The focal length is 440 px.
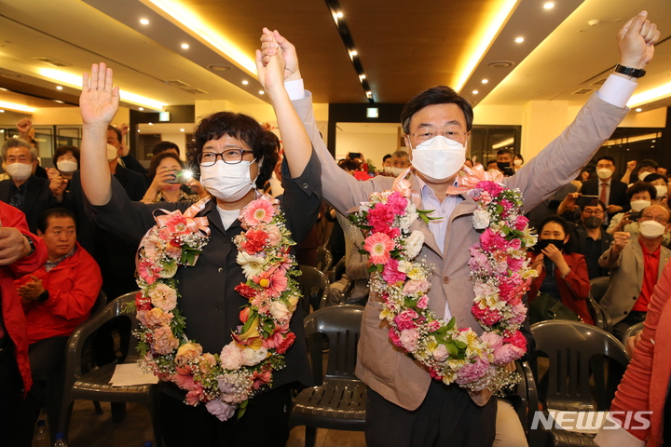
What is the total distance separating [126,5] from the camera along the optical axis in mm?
5387

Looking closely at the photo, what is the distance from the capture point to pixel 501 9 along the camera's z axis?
6.00 m

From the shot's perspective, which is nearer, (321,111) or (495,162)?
(495,162)

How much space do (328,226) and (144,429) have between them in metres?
3.85

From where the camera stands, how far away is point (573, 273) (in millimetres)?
3305

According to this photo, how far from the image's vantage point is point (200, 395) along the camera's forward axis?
1637 millimetres

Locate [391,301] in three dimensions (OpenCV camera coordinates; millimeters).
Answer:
(198, 273, 1538)

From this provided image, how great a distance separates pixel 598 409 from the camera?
8.39 ft

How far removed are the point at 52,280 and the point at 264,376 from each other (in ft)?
7.09

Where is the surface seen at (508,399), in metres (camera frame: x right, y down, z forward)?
(0.89, 0.90, 2.26)

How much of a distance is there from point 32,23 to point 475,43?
706 cm

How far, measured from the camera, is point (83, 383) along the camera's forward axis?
2.64 m

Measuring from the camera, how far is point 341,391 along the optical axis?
2.64 meters

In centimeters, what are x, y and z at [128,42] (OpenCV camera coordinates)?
(-361, -316, 764)

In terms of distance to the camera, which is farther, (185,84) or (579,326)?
(185,84)

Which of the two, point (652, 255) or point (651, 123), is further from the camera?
point (651, 123)

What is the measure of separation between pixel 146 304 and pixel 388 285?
0.96 metres

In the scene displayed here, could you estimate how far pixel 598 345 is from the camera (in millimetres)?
2516

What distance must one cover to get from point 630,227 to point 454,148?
362cm

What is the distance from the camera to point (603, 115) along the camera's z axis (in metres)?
1.42

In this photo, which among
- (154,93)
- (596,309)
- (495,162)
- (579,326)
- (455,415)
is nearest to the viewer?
(455,415)

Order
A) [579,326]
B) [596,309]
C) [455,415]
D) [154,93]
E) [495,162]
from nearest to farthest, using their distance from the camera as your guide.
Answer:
[455,415]
[579,326]
[596,309]
[495,162]
[154,93]

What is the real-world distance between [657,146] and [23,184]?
1503cm
